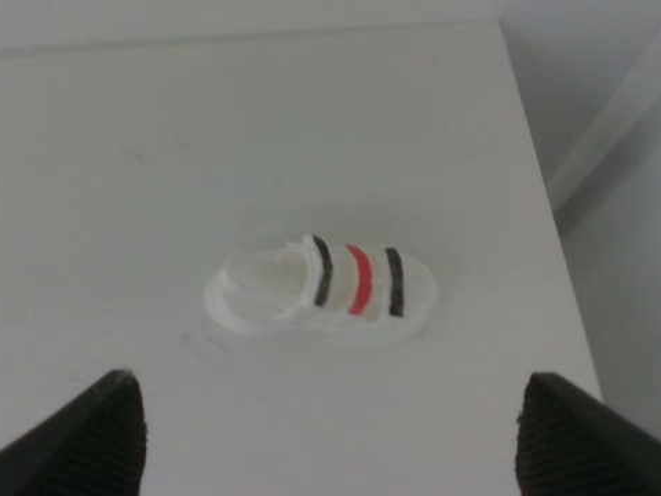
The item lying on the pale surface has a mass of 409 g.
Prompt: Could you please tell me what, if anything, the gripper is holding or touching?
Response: The gripper isn't holding or touching anything.

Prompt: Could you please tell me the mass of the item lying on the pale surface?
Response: The item's mass is 409 g.

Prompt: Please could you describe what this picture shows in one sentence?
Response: A white shoe with two black stripes and a red one between them lies on a plain pale surface, with two dark gripper fingers at the lower corners of the view.

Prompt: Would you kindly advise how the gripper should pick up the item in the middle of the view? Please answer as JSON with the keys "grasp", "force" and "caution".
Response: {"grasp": "close the fingers on opposite sides of its middle", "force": "gentle", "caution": "avoid squashing it or scraping the surface beneath"}

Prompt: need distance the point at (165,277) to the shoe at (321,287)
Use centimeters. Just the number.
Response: 10.3

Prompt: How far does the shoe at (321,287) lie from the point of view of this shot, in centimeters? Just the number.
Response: 33.5

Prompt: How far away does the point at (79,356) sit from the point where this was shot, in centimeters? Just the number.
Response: 35.2

